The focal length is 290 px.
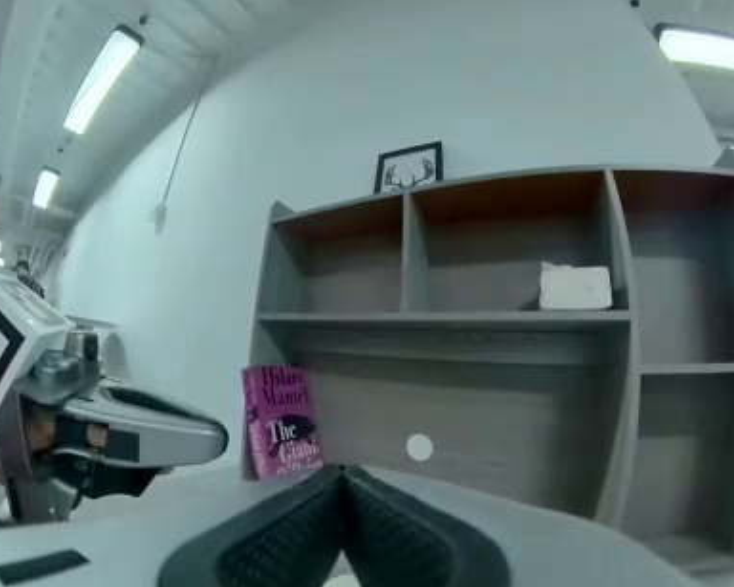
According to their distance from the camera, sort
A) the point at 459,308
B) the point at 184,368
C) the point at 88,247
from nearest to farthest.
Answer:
the point at 459,308 → the point at 184,368 → the point at 88,247

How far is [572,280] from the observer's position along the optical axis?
1.113 feet

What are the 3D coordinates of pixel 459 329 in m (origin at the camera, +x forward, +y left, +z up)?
(0.475, -0.157, -0.059)

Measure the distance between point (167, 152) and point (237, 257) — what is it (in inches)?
49.16

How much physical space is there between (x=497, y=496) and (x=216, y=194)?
1248 mm

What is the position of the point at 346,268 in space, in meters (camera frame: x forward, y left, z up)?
(0.647, 0.045, 0.056)

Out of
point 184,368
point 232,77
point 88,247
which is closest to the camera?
point 184,368

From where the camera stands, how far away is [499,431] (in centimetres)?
43.8

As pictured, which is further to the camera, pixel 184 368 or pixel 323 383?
pixel 184 368

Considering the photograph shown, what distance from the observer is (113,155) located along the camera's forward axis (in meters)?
2.292

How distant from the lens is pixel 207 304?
87.8 cm

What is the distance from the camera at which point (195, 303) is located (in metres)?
0.912

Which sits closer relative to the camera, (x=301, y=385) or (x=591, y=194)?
(x=591, y=194)

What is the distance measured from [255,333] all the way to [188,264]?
675 mm

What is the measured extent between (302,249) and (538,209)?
1.658 feet

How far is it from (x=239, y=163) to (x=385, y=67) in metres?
0.602

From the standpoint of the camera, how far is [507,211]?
1.623 ft

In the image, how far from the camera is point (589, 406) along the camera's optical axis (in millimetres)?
385

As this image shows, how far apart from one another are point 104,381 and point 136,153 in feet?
8.745

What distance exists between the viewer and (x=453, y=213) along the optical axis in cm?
52.4

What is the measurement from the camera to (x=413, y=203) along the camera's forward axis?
1.590 feet

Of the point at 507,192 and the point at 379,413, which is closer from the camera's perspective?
the point at 507,192

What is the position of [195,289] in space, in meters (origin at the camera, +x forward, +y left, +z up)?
(0.929, 0.608, 0.024)
